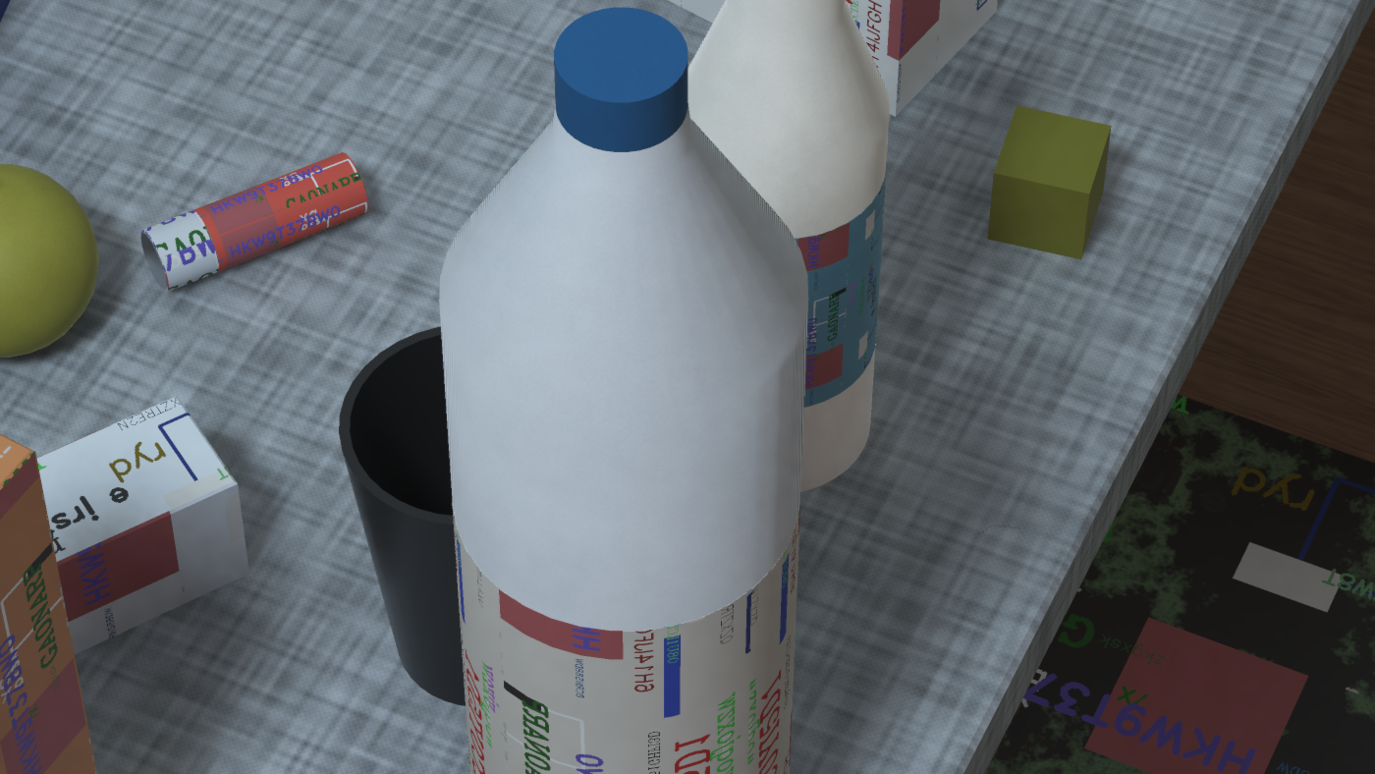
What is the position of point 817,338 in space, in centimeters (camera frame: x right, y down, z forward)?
(3.8, -1.4, 115.7)

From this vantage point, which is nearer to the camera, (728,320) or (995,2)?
(728,320)

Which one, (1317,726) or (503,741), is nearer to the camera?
(503,741)

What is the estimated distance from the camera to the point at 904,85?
1304 millimetres

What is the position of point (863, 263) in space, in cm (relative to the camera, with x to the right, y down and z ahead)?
(5.1, -3.5, 114.7)

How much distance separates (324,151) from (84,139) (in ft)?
0.26

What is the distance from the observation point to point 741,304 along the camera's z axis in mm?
925

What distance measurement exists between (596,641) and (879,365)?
27.6cm

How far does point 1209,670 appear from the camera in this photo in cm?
206.4

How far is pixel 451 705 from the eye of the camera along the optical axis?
115.8 centimetres

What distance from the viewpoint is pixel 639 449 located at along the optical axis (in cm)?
92.9

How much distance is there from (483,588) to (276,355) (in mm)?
263

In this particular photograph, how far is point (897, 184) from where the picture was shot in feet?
4.24

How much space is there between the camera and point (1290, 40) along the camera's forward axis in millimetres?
1335

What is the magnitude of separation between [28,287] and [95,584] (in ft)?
0.35

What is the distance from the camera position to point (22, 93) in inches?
51.83

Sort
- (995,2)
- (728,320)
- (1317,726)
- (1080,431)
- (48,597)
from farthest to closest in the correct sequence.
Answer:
(1317,726)
(995,2)
(1080,431)
(48,597)
(728,320)
